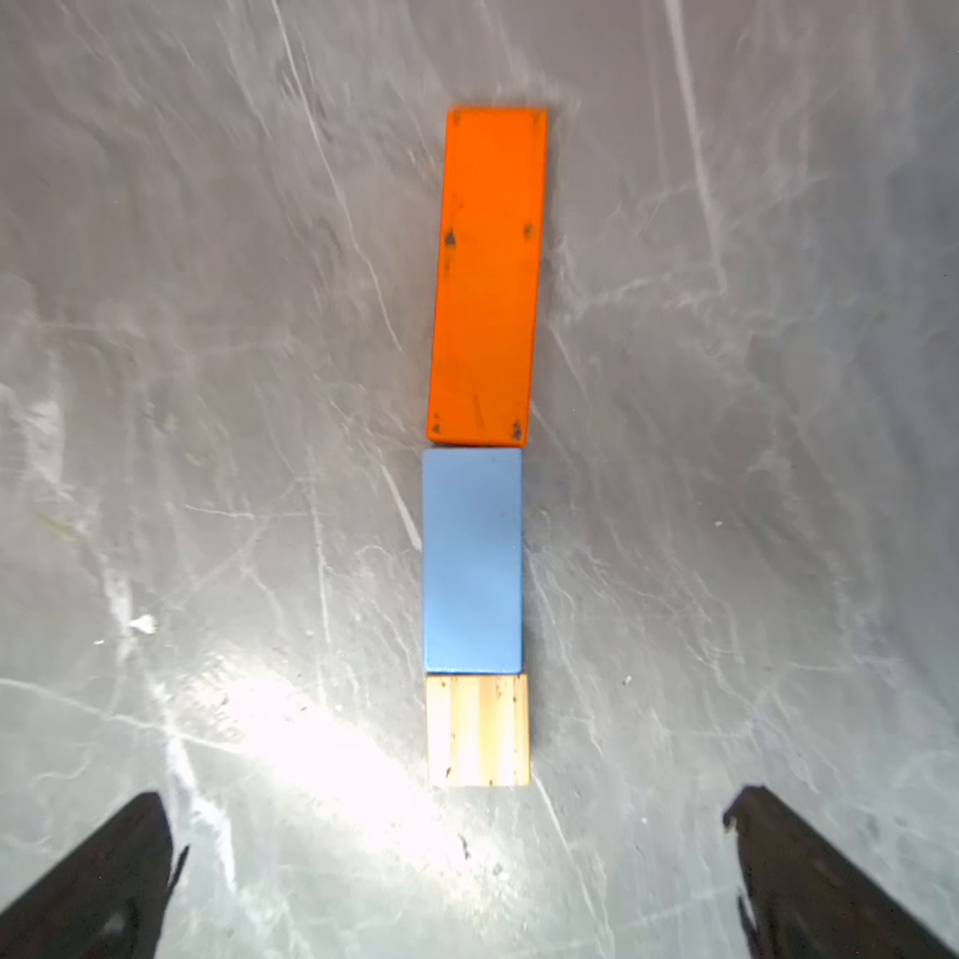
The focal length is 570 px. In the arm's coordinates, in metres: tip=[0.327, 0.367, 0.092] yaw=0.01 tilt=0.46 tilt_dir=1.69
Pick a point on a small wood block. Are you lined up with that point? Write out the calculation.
Small wood block: at (474, 706)
Going straight down, the gripper lands at: (472, 686)
Offset right in the image: about 0.001 m
Offset up in the image: about -0.005 m
Image right, in the arm's axes = (cos(yaw), sin(yaw)) = (cos(0.01), sin(0.01)) = (1.000, 0.010)
Image up, in the arm's axes = (-sin(yaw), cos(yaw)) = (-0.010, 1.000)
Move = offset right * image right + offset up * image up = 0.001 * (1.000, 0.010) + (-0.005) * (-0.010, 1.000) = (0.001, -0.005) m
New position = tip + move = (0.327, 0.367) + (0.001, -0.005) = (0.328, 0.362) m
Length of the move = sqrt(0.001^2 + (-0.005)^2) = 0.005 m
Lined up (within 0.02 m)? 0.005 < 0.02, so yes
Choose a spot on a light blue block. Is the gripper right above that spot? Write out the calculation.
Light blue block: at (468, 476)
Going straight down, the gripper lands at: (472, 686)
Offset right in the image: about -0.001 m
Offset up in the image: about 0.056 m
Image right, in the arm's axes = (cos(yaw), sin(yaw)) = (cos(0.01), sin(0.01)) = (1.000, 0.010)
Image up, in the arm's axes = (-sin(yaw), cos(yaw)) = (-0.010, 1.000)
Move = offset right * image right + offset up * image up = -0.001 * (1.000, 0.010) + 0.056 * (-0.010, 1.000) = (-0.002, 0.056) m
New position = tip + move = (0.327, 0.367) + (-0.002, 0.056) = (0.325, 0.423) m
Length of the move = sqrt((-0.002)^2 + 0.056^2) = 0.056 m
Lined up (within 0.02 m)? 0.056 >= 0.02, so no
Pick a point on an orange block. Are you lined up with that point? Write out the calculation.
Orange block: at (497, 139)
Going straight down, the gripper lands at: (472, 686)
Offset right in the image: about 0.007 m
Offset up in the image: about 0.145 m
Image right, in the arm's axes = (cos(yaw), sin(yaw)) = (cos(0.01), sin(0.01)) = (1.000, 0.010)
Image up, in the arm's axes = (-sin(yaw), cos(yaw)) = (-0.010, 1.000)
Move = offset right * image right + offset up * image up = 0.007 * (1.000, 0.010) + 0.145 * (-0.010, 1.000) = (0.006, 0.145) m
New position = tip + move = (0.327, 0.367) + (0.006, 0.145) = (0.333, 0.512) m
Length of the move = sqrt(0.006^2 + 0.145^2) = 0.145 m
Lined up (within 0.02 m)? 0.145 >= 0.02, so no
